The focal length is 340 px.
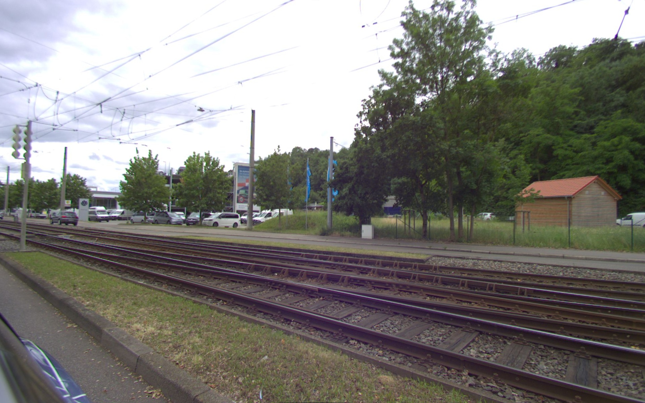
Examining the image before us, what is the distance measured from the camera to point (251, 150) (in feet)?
105

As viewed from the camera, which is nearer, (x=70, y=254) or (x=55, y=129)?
(x=70, y=254)

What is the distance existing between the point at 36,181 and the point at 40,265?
85410 mm

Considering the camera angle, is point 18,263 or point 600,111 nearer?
point 18,263

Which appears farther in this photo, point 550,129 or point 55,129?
point 550,129

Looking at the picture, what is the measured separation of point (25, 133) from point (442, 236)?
72.6ft

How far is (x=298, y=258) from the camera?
1268 cm

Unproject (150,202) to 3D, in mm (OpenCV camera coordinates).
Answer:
(-21975, 308, 44174)

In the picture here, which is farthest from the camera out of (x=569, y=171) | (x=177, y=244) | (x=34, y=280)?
(x=569, y=171)

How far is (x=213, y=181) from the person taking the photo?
3668 centimetres

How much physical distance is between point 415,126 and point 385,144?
3275mm

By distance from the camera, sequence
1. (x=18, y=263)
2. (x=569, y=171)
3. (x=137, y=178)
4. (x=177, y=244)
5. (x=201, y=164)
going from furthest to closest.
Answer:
(x=569, y=171)
(x=137, y=178)
(x=201, y=164)
(x=177, y=244)
(x=18, y=263)

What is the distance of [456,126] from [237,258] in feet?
55.4

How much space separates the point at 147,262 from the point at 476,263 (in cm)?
1018

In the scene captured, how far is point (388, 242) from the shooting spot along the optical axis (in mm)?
21725

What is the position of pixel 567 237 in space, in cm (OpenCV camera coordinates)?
(1410, 203, 1891)

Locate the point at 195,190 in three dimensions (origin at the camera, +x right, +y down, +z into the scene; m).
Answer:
(-13.76, -1.02, 37.75)

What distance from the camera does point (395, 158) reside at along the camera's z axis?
19894mm

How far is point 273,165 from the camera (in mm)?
29425

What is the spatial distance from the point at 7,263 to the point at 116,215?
77491mm

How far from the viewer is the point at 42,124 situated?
1712 cm

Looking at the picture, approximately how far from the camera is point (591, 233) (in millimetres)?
19558

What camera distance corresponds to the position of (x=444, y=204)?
73.3 ft
